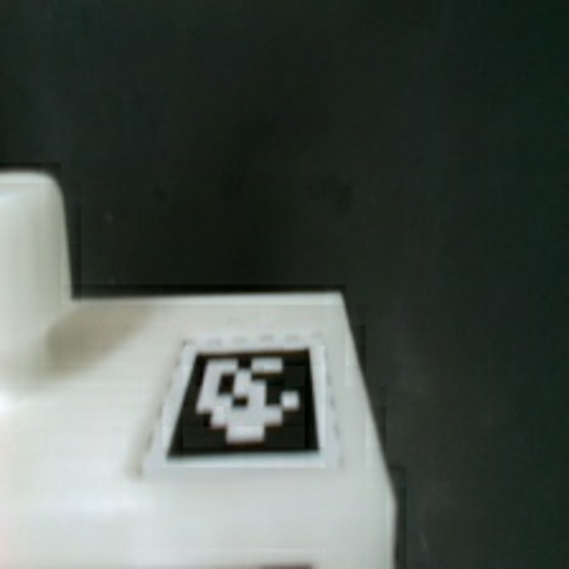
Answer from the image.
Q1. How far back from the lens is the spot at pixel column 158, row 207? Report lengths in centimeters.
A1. 13.0 centimeters.

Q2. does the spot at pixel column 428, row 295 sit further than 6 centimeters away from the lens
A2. Yes.

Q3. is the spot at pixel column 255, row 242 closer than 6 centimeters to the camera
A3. No.

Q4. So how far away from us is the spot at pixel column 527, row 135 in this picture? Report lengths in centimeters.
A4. 12.7 centimeters.

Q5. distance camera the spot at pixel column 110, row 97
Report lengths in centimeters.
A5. 12.4 centimeters.

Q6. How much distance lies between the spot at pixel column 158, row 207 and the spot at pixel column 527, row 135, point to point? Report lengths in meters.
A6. 0.118 meters.

